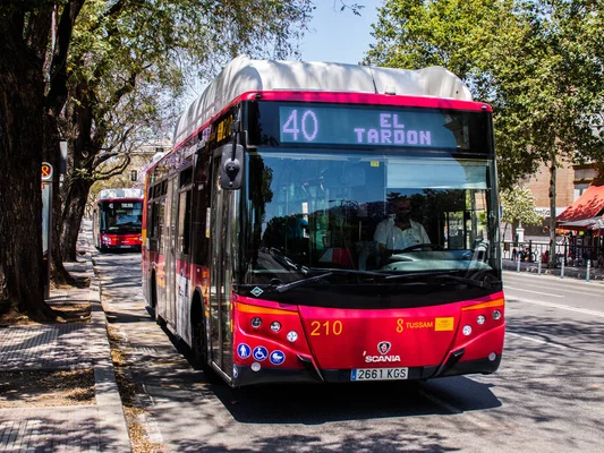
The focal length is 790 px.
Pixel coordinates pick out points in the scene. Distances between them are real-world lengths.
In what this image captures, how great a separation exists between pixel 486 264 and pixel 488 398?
5.32 ft

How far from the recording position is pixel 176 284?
35.0 ft

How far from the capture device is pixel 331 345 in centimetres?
679

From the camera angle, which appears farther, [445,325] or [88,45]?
[88,45]

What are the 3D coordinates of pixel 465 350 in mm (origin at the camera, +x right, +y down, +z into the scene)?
(1488, 1132, 7163)

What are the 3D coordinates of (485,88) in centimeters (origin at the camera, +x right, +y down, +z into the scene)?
(877, -658, 3753)

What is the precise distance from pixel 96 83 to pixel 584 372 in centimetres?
1434

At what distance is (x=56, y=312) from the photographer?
13711 mm

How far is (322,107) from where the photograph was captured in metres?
7.13

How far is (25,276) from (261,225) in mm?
7276

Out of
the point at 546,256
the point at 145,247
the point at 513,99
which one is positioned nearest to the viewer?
the point at 145,247

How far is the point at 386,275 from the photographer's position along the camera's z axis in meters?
6.90

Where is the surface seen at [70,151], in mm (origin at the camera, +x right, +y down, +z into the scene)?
(-7657, -2496, 26059)

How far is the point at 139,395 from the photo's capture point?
8428mm

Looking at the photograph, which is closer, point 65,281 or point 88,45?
point 88,45

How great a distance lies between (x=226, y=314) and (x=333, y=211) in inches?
54.1

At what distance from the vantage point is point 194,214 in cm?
921

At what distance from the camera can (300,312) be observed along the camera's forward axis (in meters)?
6.71

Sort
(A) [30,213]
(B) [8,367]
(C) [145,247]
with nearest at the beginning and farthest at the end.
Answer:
(B) [8,367] → (A) [30,213] → (C) [145,247]

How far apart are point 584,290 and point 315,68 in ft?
64.3

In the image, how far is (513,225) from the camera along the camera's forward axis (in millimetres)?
62877

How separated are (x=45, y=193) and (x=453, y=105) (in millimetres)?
12512

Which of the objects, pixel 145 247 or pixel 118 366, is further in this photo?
pixel 145 247
